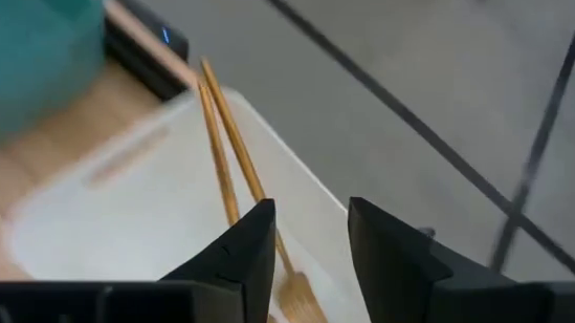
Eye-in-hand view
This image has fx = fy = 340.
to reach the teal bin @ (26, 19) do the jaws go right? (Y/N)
N
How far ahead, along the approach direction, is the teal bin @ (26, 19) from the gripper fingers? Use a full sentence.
For the fingertips to be even with the teal bin @ (26, 19), the arm must advance 19.1 centimeters.
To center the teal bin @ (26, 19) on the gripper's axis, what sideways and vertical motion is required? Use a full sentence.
To line the gripper up with the teal bin @ (26, 19) in its own frame, it should move 21.5 centimeters left and 5.9 centimeters up.
